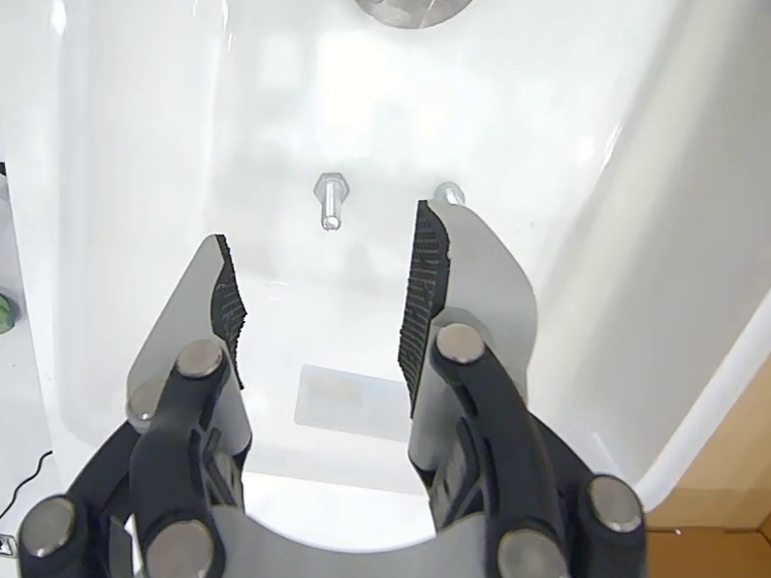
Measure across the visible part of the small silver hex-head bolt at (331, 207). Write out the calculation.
Actual size ≈ 2.5 cm
Opposite edges: (331, 172), (331, 231)
Size in pixels = 231 - 172 = 59 px
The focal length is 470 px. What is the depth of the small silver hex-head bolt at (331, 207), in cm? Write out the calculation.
Depth = focal length · actual size / size in pixels = 470 · 2.5 / 59 = 19.9 cm
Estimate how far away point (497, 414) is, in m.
0.076
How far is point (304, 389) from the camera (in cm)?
17.2
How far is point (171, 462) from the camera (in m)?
0.069
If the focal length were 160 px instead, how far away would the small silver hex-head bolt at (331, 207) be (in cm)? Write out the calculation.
Depth = focal length · actual size / size in pixels = 160 · 2.5 / 59 = 6.8 cm
